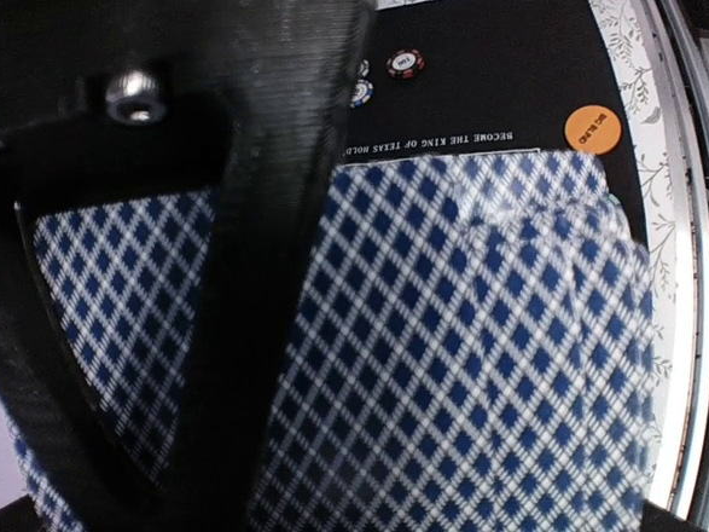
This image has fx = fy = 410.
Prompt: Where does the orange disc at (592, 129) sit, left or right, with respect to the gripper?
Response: right

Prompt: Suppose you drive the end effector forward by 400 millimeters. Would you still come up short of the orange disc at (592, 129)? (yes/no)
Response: no

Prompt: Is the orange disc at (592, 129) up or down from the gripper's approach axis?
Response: up

